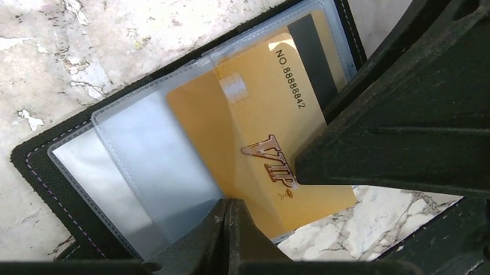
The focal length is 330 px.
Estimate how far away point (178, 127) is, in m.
0.133
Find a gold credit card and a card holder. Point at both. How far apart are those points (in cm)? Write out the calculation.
Gold credit card: at (246, 109), depth ≈ 13.8 cm
Card holder: at (73, 209), depth ≈ 12.2 cm
Gap across the image ≈ 7.7 cm
Depth gap = 13.8 - 12.2 = 1.6 cm
Total distance = √(gap across the image² + depth gap²) = √(7.7² + 1.6²) = 7.9 cm
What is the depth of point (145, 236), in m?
0.134
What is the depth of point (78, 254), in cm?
12.8
